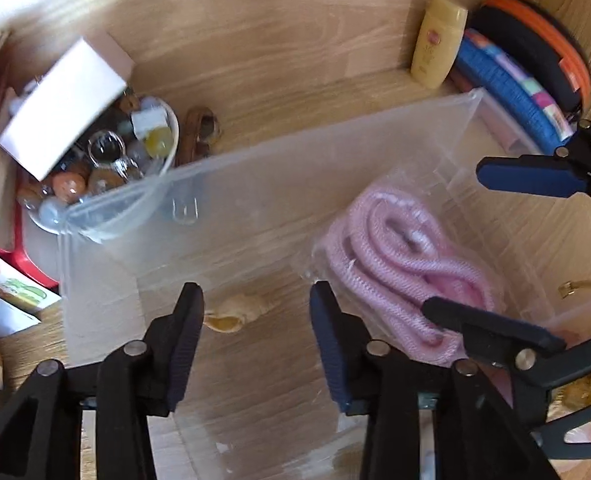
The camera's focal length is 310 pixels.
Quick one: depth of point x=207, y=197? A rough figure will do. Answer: 6 inches
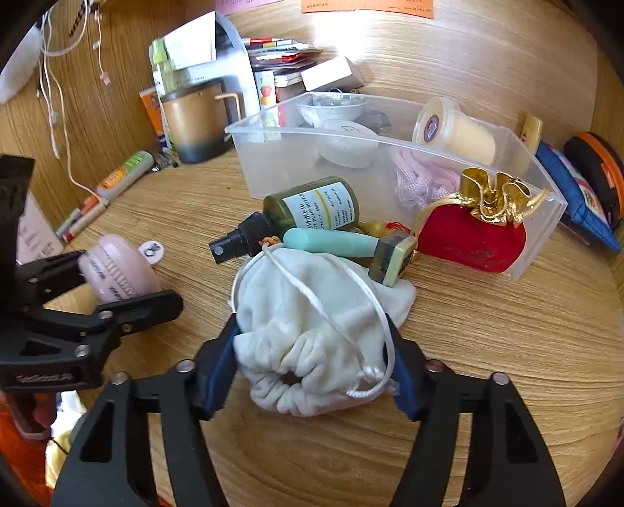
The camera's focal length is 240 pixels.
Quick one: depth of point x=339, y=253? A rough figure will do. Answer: 5 inches
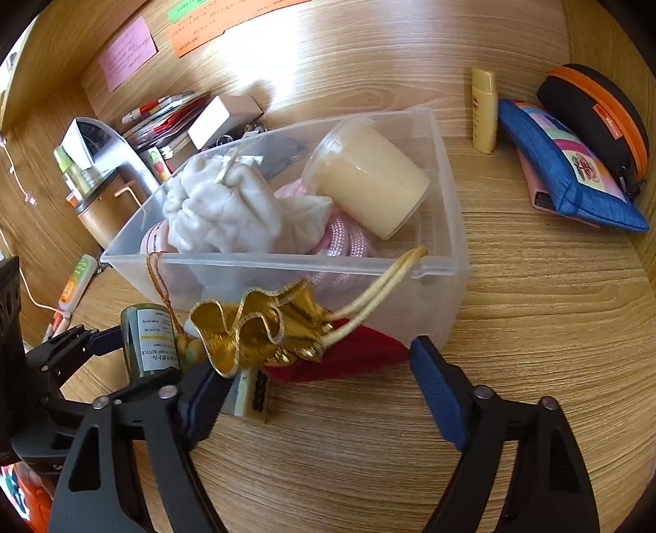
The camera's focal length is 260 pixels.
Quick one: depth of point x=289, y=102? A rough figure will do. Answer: 11 inches
